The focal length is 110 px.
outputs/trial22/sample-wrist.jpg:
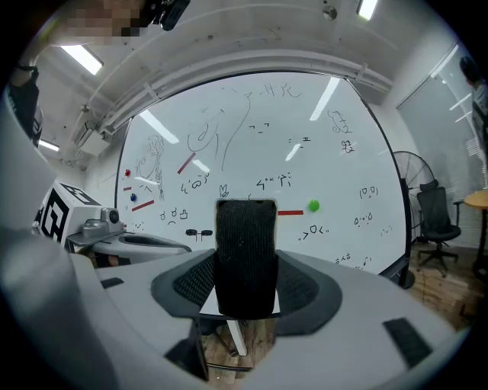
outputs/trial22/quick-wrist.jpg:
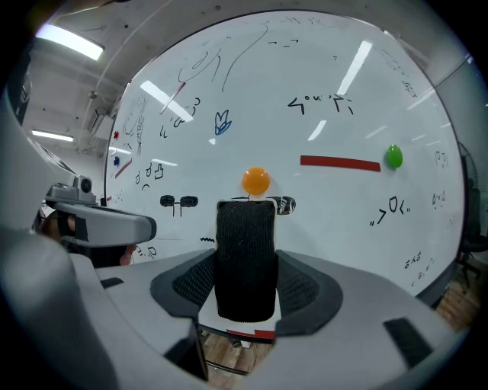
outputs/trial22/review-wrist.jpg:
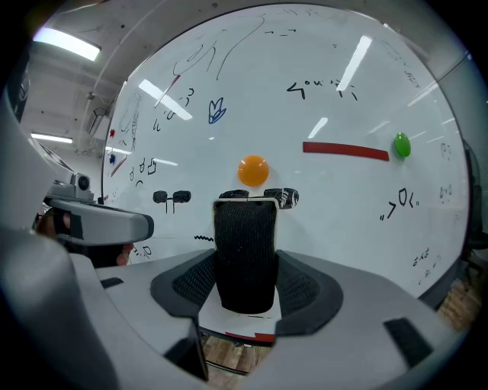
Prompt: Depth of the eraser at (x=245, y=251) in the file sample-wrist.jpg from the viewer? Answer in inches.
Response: 3.1in

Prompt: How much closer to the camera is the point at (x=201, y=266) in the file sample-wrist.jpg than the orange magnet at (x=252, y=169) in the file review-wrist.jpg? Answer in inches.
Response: 1.3in

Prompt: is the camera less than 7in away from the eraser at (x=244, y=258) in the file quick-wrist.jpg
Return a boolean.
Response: true

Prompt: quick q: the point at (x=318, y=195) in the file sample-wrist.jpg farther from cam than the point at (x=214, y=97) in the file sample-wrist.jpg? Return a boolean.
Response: false

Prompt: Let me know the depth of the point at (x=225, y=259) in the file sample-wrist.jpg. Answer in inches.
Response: 3.2in

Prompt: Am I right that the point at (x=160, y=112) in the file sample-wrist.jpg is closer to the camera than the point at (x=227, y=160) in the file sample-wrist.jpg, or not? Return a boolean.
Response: false

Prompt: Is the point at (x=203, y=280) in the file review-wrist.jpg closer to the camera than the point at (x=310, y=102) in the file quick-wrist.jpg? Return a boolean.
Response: true

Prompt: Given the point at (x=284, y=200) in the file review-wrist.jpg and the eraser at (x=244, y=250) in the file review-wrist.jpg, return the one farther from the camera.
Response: the point at (x=284, y=200) in the file review-wrist.jpg

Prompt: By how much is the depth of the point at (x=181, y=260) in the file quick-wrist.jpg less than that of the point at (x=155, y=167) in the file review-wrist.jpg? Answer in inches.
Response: 3.0in

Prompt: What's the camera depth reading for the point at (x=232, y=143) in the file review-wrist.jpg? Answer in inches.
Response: 4.6in

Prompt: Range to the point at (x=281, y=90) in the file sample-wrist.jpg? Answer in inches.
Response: 13.1in

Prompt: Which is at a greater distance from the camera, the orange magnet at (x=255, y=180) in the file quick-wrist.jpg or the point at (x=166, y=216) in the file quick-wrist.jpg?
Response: the point at (x=166, y=216) in the file quick-wrist.jpg

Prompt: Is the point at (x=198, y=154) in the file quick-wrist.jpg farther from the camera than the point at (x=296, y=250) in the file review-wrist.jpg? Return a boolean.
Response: true

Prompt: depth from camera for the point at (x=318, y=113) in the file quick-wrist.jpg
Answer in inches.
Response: 4.2in

